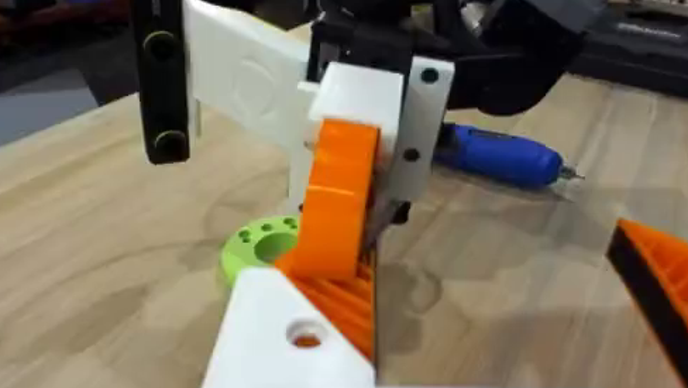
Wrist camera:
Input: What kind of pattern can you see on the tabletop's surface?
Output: Wood grain.
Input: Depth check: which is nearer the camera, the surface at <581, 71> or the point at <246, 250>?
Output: The point at <246, 250>.
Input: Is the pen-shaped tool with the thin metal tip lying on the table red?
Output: No, it's blue.
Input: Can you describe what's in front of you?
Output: A white, orange and black mechanical assembly stands over a wooden table, with a green ring-shaped piece with small holes and a blue pen-like tool nearby.
